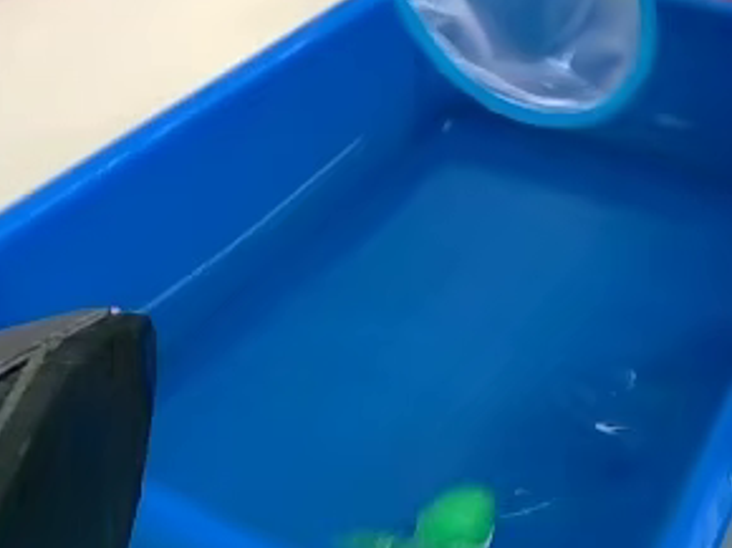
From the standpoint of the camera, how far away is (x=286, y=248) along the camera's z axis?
0.352 m

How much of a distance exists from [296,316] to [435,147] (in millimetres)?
114

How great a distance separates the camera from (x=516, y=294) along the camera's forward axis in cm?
32.5

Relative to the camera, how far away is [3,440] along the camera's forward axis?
66mm

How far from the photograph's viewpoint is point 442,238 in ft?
1.158

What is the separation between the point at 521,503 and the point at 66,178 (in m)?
0.150

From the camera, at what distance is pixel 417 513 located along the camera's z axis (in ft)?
0.815

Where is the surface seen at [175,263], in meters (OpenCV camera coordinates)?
(-0.058, -0.003, 0.313)

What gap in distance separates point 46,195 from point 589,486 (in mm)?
163

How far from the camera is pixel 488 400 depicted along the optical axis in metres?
0.285

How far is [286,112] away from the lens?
33.8 cm

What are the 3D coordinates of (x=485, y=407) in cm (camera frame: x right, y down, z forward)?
(3.5, 3.9, 28.3)

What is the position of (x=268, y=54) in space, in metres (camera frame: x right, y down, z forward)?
(-0.031, -0.070, 0.333)

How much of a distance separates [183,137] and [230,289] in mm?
56

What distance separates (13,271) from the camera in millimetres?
265

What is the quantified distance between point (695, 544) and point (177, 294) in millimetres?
191

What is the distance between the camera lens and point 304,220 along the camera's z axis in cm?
35.8

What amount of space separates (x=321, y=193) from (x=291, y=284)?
41 mm
